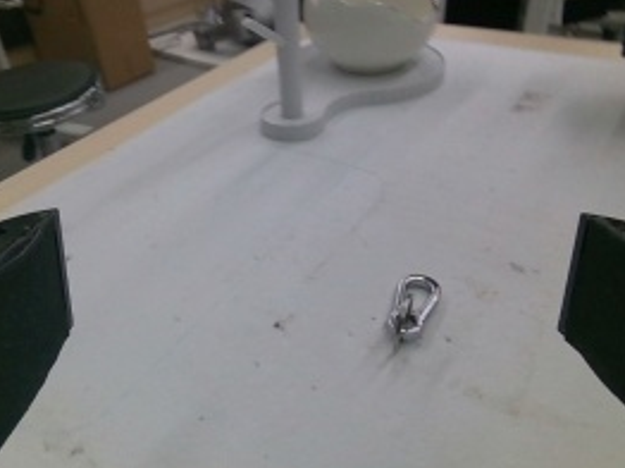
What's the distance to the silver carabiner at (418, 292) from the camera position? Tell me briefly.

In camera coordinates, the silver carabiner at (418, 292) has a depth of 0.292 meters.

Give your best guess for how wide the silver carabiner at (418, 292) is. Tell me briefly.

The real width of the silver carabiner at (418, 292) is roughly 0.020 meters.

